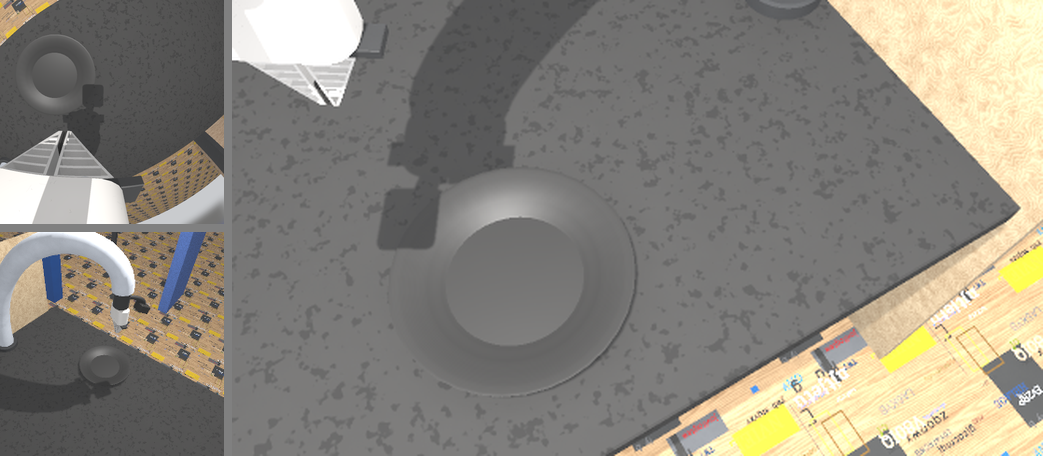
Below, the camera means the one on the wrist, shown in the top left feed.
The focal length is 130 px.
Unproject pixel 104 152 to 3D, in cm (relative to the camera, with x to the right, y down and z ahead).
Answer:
(-2.5, 14.1, 44.8)

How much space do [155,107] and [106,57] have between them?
8.62 inches

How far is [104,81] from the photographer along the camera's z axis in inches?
13.40

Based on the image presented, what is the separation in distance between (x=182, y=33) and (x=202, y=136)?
109.6 centimetres

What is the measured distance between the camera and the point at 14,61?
0.26 m

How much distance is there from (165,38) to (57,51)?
0.986 ft

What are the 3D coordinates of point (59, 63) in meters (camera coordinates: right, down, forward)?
(-0.128, -0.121, 0.290)

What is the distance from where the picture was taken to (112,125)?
1.332ft

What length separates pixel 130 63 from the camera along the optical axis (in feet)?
1.09

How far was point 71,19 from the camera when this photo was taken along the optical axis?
0.25 m

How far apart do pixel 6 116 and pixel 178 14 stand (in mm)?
628

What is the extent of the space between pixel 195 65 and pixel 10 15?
3.895 feet

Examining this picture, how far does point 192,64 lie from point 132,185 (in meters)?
0.46

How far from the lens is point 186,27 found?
1.025 ft

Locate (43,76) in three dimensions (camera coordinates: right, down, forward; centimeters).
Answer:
(-17.2, -9.2, 29.4)

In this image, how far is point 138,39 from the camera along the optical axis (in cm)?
30.8

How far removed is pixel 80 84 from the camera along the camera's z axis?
1.051 ft

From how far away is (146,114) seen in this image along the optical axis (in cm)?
41.5
